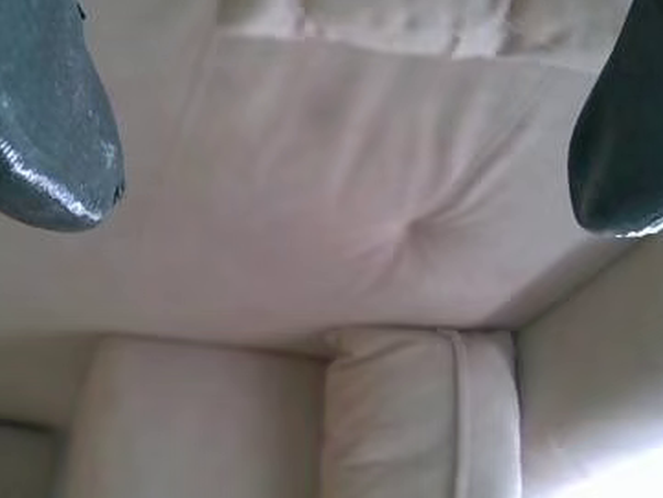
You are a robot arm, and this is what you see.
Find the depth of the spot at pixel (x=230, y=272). 33.6 inches
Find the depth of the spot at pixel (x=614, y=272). 36.5 inches
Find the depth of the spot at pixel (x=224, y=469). 37.2 inches
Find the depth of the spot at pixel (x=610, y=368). 36.2 inches
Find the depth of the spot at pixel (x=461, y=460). 37.0 inches
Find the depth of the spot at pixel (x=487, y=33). 17.9 inches
